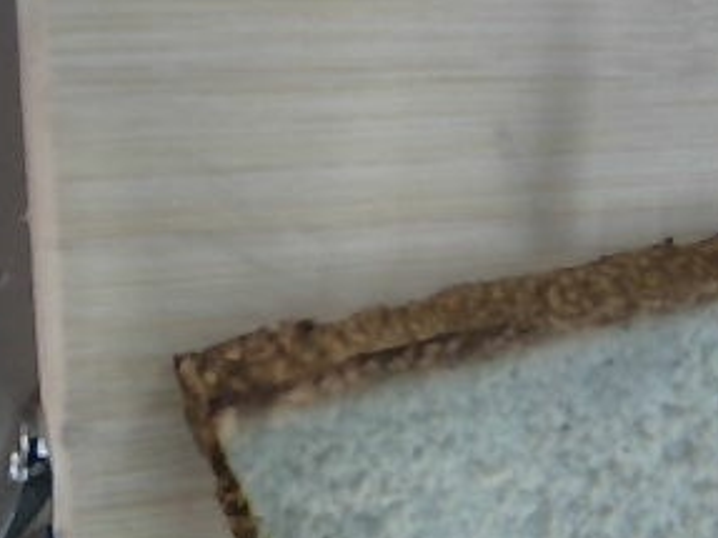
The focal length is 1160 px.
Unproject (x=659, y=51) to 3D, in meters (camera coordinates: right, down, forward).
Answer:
(0.041, -0.030, 0.165)

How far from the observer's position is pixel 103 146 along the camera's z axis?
0.144 m

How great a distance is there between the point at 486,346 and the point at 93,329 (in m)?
0.052

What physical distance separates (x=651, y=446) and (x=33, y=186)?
3.71 inches

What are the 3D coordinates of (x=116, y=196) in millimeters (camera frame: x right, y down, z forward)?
(-31, -9, 146)

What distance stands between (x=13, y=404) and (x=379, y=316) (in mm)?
55

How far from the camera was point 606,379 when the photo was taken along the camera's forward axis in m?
0.163

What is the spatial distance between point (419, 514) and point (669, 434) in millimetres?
39

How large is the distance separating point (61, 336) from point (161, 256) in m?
0.017

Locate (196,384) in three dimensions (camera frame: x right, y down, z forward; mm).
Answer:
(-21, 15, 150)

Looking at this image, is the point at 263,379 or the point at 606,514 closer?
the point at 263,379

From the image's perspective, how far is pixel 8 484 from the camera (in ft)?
0.554

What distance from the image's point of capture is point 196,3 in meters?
0.143

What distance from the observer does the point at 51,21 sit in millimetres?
139

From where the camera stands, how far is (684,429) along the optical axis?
0.563 ft

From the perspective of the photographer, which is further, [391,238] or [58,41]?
[391,238]

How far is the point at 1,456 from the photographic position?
167mm

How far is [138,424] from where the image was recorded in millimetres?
158

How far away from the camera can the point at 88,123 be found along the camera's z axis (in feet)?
0.468
